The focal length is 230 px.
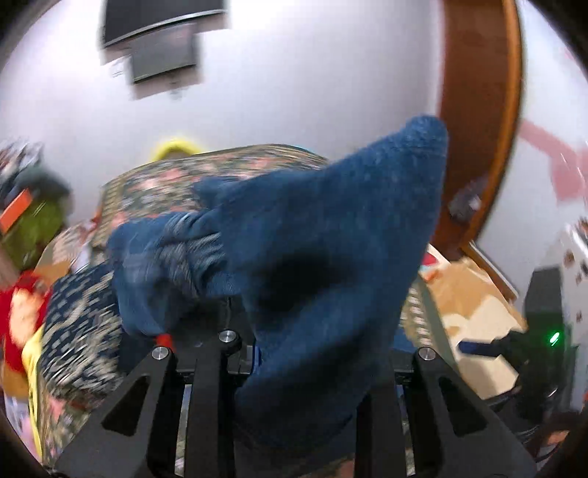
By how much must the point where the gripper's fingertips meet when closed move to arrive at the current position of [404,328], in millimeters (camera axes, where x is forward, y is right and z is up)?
(150, 160, -97)

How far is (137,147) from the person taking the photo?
1012 mm

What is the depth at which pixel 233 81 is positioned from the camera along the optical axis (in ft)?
3.32

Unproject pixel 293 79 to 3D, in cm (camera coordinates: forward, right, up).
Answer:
(112.2, -0.7, 94.9)

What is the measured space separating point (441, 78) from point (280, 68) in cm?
141.1

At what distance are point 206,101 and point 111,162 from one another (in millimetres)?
694

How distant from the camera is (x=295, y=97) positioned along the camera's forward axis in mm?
1198

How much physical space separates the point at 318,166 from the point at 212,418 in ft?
2.16

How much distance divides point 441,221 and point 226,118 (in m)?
1.55

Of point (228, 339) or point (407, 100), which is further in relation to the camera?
point (407, 100)

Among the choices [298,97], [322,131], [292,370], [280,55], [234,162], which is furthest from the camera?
[322,131]

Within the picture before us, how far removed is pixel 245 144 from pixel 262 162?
80.8 centimetres

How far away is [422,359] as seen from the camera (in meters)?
0.06

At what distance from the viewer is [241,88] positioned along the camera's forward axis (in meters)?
1.05

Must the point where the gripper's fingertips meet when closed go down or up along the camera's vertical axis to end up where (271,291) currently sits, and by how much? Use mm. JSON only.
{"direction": "up", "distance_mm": 20}

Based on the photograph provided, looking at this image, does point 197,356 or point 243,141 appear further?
point 243,141

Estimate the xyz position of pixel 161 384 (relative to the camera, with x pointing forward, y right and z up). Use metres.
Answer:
(0.048, -0.040, -0.044)

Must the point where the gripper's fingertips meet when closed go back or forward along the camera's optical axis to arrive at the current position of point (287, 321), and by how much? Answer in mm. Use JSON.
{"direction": "back", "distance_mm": 72}

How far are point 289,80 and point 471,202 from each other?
1.39m

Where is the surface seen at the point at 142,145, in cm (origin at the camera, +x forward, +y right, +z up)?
(101.7, -89.7, 54.0)

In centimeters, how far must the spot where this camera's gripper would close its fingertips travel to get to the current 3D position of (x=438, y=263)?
42.7

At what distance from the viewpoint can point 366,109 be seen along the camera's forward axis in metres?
1.40

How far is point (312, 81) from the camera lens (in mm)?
1161

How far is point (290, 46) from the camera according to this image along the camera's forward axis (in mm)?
968

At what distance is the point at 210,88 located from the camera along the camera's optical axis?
98.9 cm

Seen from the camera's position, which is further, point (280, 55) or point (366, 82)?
point (366, 82)

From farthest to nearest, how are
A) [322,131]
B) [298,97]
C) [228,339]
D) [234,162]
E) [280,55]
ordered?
[322,131] → [298,97] → [280,55] → [234,162] → [228,339]
